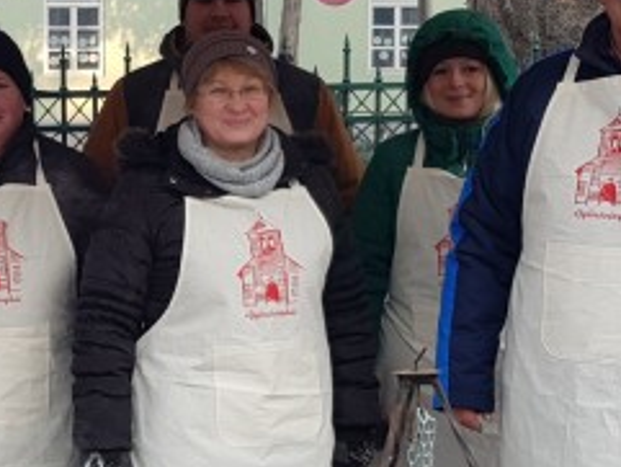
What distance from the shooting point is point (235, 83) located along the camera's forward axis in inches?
122

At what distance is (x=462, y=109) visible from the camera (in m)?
3.81

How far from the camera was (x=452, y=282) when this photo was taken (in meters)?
3.23

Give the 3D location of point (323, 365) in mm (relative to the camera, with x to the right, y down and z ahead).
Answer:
(24, 284, 3229)

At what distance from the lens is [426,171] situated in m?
3.79

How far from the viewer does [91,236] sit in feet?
10.5

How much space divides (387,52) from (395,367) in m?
18.6

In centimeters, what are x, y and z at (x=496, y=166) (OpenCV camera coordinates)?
(38, -14, 318)

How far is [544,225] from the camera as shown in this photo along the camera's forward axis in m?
3.03

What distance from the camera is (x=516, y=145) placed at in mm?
3125

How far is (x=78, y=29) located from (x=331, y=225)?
60.3 feet

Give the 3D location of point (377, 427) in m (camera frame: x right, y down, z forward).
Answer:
(0.14, 0.43, 3.34)

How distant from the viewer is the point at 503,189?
3.16m

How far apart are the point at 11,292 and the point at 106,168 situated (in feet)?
2.97

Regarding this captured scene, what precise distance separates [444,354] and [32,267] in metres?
0.91

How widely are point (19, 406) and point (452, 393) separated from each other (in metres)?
0.93

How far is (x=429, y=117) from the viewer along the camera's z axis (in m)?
3.84

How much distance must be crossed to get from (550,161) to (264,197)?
58cm
